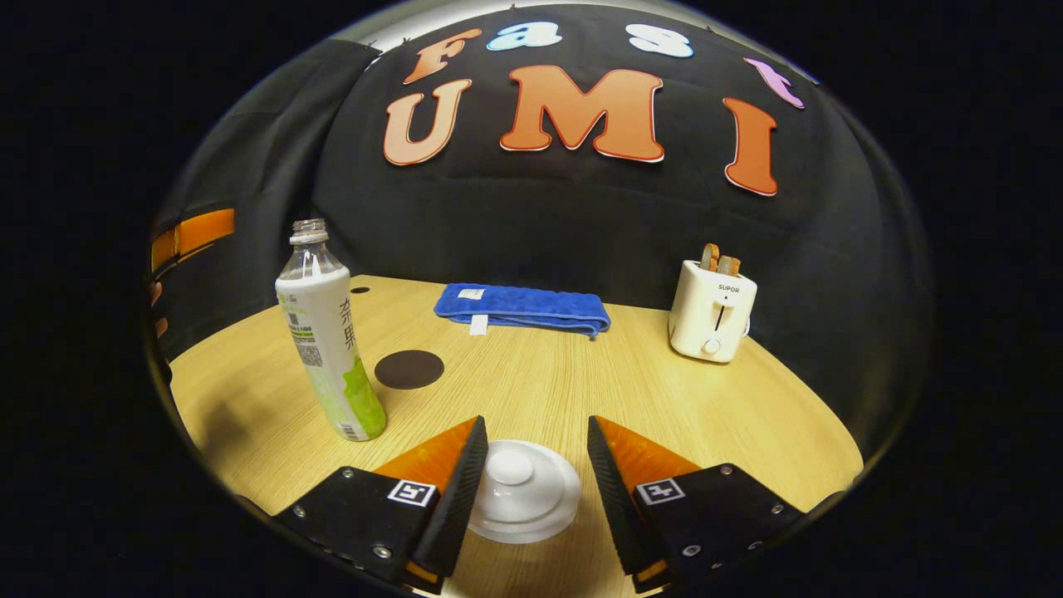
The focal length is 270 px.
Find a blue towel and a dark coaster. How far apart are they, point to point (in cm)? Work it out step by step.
Blue towel: at (533, 308), depth ≈ 54.1 cm
Dark coaster: at (411, 368), depth ≈ 32.9 cm
Difference across the image ≈ 19.1 cm
Depth difference = 54.1 - 32.9 = 21.2 cm
Distance = √(difference across the image² + depth difference²) = √(19.1² + 21.2²) = 28.5 cm
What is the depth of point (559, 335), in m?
0.478
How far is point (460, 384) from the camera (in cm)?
31.0
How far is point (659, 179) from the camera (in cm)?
48.1
